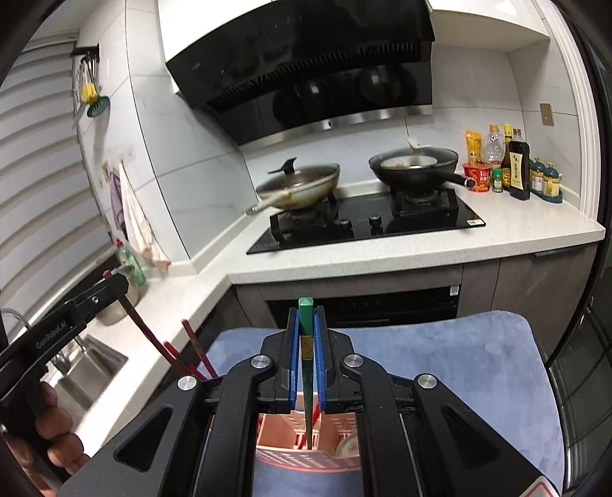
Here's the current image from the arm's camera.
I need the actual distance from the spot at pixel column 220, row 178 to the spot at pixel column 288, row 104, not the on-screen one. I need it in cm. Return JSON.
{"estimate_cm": 42.1}
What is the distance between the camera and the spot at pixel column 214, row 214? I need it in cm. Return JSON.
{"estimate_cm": 87.6}
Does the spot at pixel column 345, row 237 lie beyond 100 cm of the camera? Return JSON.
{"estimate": false}
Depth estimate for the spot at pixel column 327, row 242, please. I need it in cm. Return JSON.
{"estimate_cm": 69.4}
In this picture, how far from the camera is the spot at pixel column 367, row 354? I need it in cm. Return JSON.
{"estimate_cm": 39.0}
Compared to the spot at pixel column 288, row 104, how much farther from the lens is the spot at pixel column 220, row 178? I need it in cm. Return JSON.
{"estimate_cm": 12.2}
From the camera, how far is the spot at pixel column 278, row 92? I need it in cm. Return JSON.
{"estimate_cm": 75.4}
